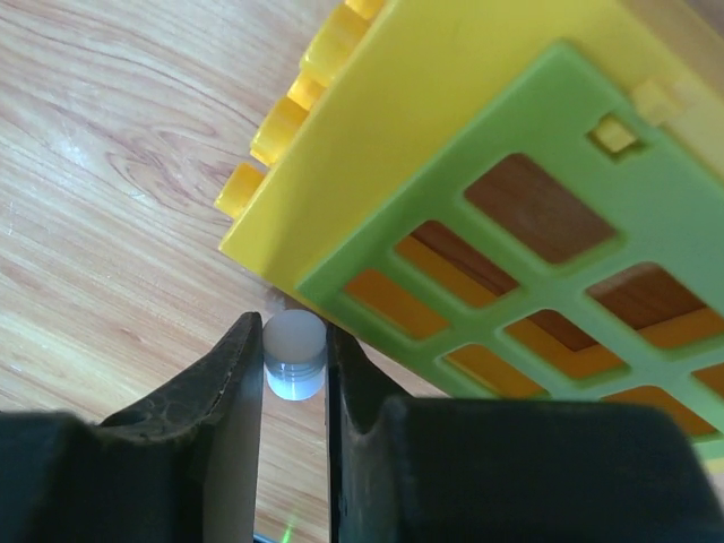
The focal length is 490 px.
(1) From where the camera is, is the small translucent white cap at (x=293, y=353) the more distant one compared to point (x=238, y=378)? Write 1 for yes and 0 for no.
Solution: 1
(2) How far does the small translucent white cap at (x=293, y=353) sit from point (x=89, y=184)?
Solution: I get 75 millimetres.
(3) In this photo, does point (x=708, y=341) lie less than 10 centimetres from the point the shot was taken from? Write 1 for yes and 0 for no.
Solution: 1
